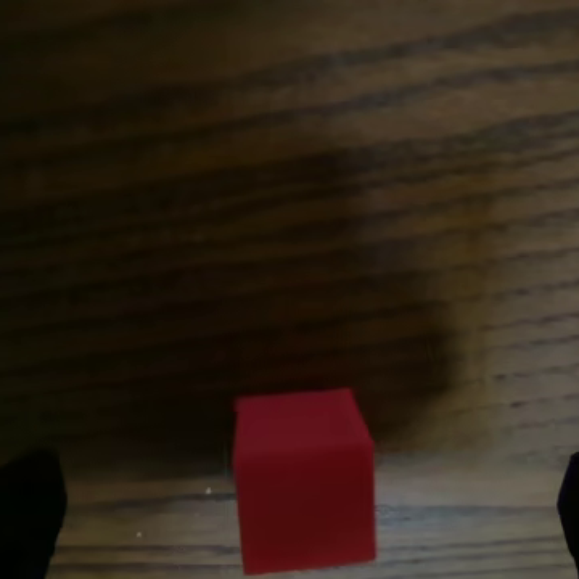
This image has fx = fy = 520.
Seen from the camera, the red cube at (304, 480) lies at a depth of 3.7 inches.
